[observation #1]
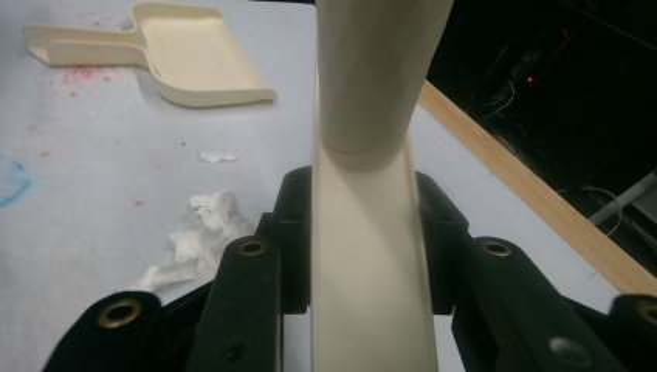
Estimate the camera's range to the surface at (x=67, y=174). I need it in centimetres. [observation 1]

Seen from the camera, the surface at (x=67, y=174) lies at a depth of 21.1 centimetres.

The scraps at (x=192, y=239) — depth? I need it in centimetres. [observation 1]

The z-distance from the camera to the scraps at (x=192, y=239) is 20.4 centimetres.

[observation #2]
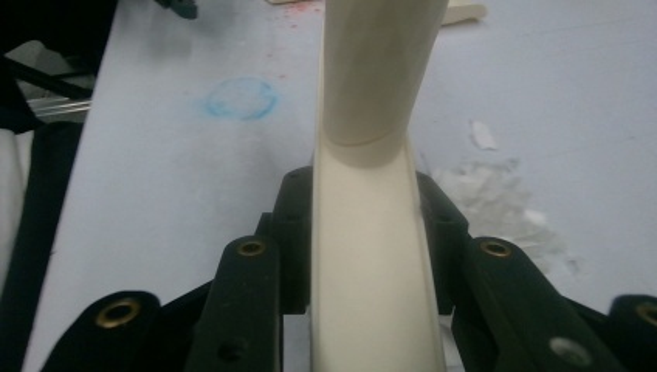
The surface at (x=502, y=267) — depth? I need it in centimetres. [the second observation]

Along the camera's viewing axis, the surface at (x=502, y=267) is 6.6 centimetres out.

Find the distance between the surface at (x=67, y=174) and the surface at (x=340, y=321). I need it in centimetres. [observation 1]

From the surface at (x=67, y=174) to the surface at (x=340, y=321) it is 22.0 centimetres.

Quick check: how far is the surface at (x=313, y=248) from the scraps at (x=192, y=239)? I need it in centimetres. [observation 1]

The direct distance between the surface at (x=313, y=248) and the scraps at (x=192, y=239) works out to 14.7 centimetres.

